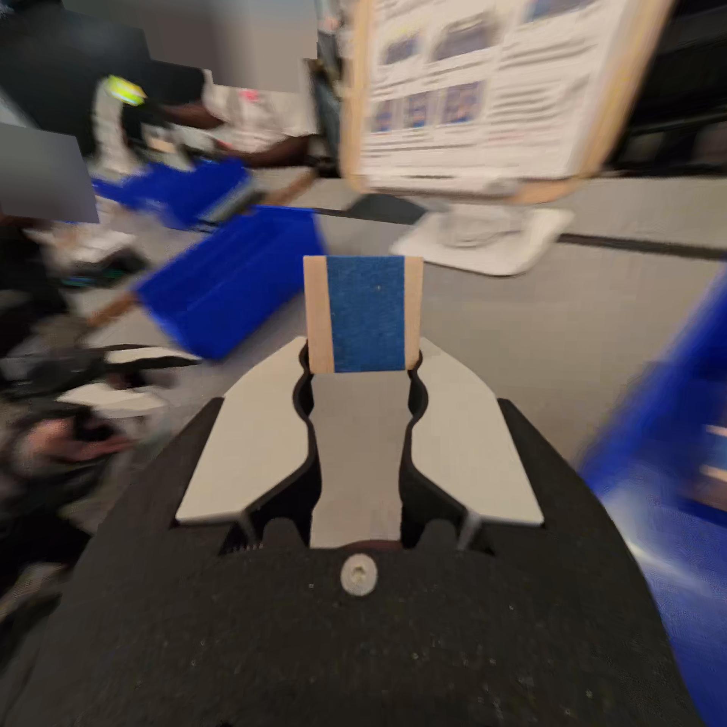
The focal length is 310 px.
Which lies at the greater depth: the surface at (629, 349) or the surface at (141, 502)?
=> The surface at (629, 349).
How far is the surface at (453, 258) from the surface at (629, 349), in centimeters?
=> 25.6 cm.
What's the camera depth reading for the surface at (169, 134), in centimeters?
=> 152.1 cm.
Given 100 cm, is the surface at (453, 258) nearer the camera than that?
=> Yes.
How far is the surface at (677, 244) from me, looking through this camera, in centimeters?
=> 35.7 cm.
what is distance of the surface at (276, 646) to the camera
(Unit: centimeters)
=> 4.2 cm.
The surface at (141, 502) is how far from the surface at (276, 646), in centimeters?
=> 4.2 cm.
